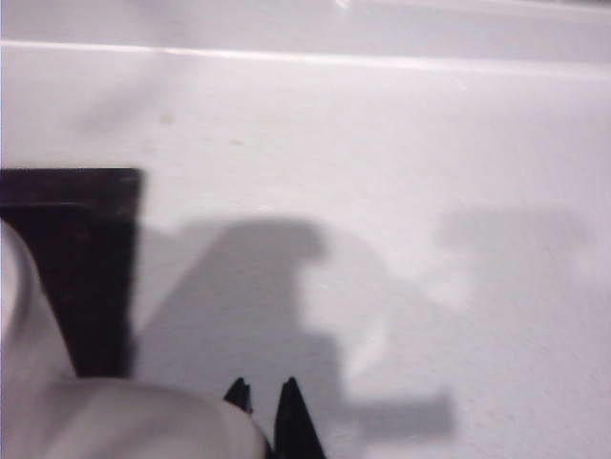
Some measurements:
Along the camera's viewing axis, the spot at column 95, row 203 is 23.8 centimeters out.
Of the spot at column 537, row 97 and the spot at column 200, row 352, the shallower in depth is the spot at column 200, row 352.
The spot at column 583, row 132 and the spot at column 537, row 97 are 4.4 centimeters apart.
